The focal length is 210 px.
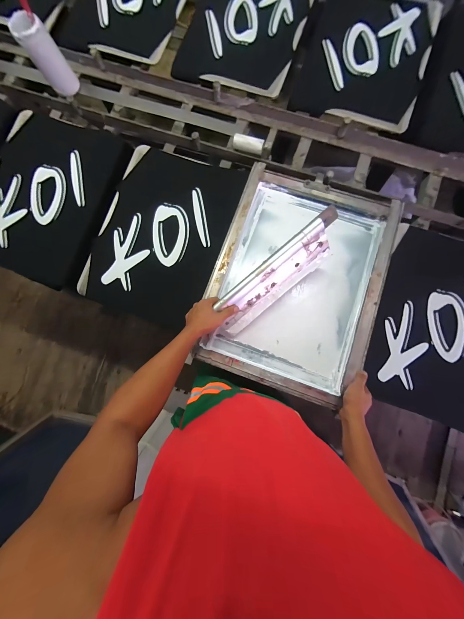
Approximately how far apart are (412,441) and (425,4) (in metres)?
2.06

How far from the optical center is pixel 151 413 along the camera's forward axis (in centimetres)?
37.8

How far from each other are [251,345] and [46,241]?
778 millimetres

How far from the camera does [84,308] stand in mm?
1394

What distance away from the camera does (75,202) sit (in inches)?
28.78

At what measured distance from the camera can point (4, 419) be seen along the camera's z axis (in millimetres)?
1441

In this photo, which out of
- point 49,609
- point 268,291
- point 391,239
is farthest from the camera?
point 391,239

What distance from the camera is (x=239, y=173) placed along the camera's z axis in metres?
0.73

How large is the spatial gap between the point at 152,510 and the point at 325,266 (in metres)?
0.66

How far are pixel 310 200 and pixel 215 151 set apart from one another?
380mm

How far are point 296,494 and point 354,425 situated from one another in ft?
1.10

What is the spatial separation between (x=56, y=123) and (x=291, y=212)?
0.90 meters

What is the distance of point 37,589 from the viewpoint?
0.423 feet

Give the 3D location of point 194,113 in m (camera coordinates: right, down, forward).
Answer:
(-0.135, -0.707, 0.770)

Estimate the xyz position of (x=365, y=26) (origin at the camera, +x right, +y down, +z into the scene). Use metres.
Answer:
(0.475, -1.010, 0.759)

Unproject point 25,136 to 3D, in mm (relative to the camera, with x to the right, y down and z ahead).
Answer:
(-732, -612, 754)

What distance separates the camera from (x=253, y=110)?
2.475ft

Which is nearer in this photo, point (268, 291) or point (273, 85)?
point (268, 291)

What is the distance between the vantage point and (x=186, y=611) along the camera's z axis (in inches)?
5.18

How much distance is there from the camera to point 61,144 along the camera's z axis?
2.509 ft

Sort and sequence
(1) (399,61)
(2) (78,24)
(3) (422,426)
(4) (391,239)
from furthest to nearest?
(3) (422,426)
(2) (78,24)
(1) (399,61)
(4) (391,239)

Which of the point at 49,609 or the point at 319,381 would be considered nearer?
the point at 49,609

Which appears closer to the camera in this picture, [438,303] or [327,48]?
[438,303]
